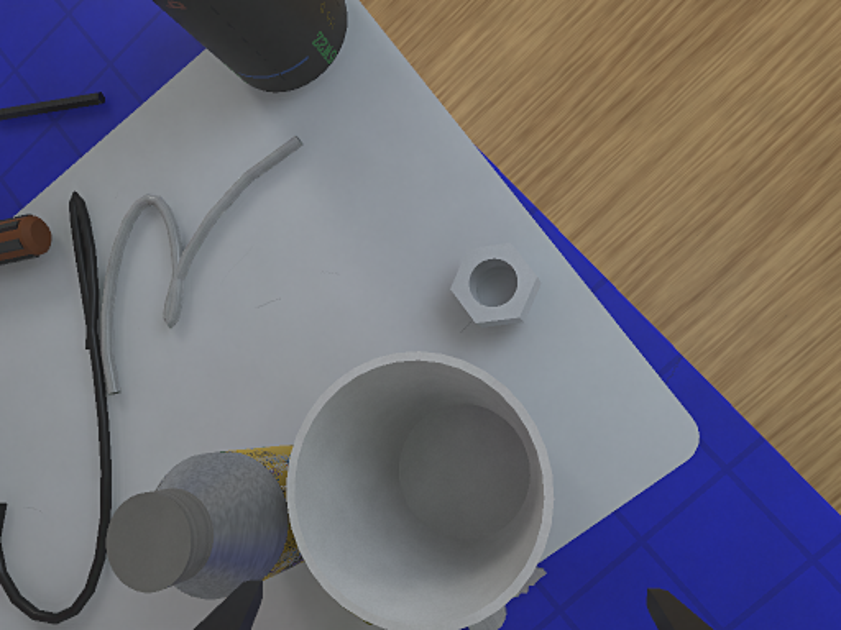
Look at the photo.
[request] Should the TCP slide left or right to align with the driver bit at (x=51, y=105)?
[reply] Left
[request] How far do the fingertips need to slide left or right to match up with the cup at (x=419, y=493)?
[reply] Left by 0.008 m
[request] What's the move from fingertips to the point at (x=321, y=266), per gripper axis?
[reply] Left by 0.055 m / up by 0.047 m / forward by 0.213 m
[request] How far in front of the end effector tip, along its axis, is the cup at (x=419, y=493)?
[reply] 0.168 m
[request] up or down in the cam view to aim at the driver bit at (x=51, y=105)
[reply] Up
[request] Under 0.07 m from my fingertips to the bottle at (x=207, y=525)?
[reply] No
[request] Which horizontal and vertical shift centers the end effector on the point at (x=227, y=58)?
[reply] Left by 0.094 m / up by 0.141 m
